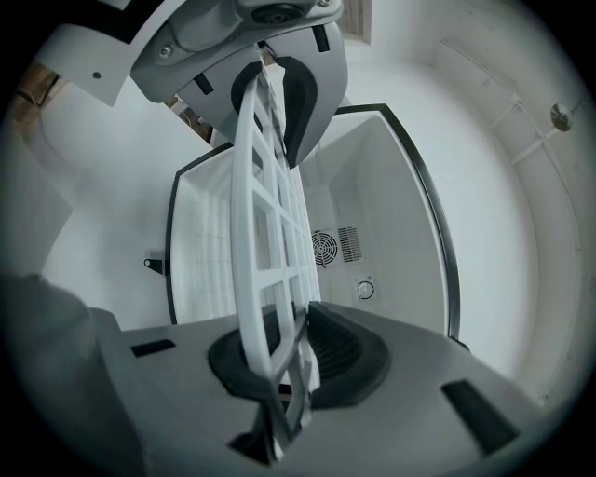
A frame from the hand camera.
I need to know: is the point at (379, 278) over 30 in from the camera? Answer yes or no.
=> no
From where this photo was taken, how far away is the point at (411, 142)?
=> 15.4 cm
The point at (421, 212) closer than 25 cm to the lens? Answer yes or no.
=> yes
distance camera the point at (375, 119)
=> 17.9 cm
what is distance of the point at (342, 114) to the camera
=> 18.3 cm
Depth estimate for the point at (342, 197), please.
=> 37.6 cm
